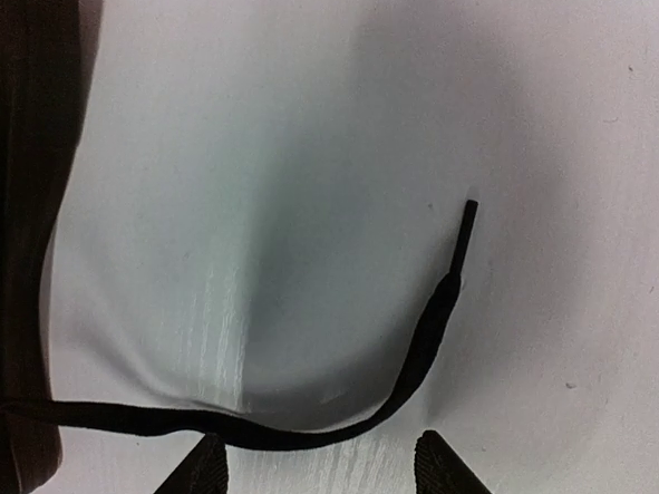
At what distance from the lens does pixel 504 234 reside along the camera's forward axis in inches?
3.54

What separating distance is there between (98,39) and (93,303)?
0.098m

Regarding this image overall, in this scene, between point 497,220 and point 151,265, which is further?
point 151,265

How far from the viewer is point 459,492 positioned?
0.218ft

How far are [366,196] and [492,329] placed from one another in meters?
0.048

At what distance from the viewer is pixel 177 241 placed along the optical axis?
4.32 inches

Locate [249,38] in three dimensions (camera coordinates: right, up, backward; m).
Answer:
(-0.023, 0.061, -0.099)

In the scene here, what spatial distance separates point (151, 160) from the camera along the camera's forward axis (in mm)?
109

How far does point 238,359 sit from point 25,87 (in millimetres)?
111

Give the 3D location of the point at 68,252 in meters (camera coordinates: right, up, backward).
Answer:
(-0.097, -0.002, -0.121)

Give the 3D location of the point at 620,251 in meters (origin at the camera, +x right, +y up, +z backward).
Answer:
(0.078, -0.001, -0.083)

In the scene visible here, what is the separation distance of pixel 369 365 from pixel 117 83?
0.400 feet

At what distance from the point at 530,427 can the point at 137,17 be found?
0.598 feet

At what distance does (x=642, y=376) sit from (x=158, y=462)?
17.0 centimetres

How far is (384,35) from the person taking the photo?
9.1 centimetres

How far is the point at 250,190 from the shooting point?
0.103m

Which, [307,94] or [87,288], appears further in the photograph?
[87,288]

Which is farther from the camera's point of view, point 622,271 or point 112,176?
point 112,176

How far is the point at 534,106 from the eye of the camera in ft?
0.278

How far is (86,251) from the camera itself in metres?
0.119

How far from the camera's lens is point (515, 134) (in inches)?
3.41
